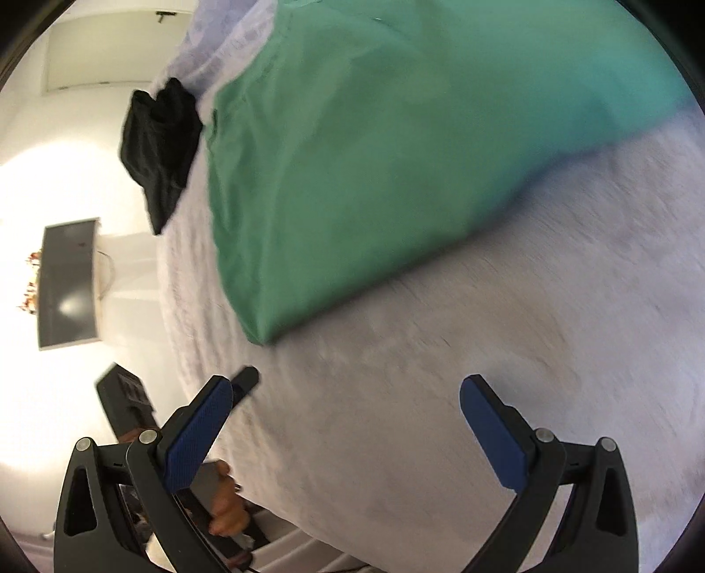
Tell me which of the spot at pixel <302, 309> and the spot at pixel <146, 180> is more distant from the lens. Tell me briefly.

I think the spot at pixel <146, 180>.

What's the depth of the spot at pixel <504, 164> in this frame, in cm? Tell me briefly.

About 8.3 centimetres from the camera.

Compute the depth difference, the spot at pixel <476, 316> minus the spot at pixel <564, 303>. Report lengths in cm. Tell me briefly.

3.3 centimetres farther.

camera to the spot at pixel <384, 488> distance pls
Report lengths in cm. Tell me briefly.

Approximately 17.5 centimetres.

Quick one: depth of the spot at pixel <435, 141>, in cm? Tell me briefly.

Approximately 10.3 centimetres.

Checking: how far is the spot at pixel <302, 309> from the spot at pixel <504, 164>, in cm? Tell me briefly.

I'd say 15.6 centimetres.

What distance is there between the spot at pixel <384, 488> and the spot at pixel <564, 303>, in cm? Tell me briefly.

Best guess: 18.2 centimetres.

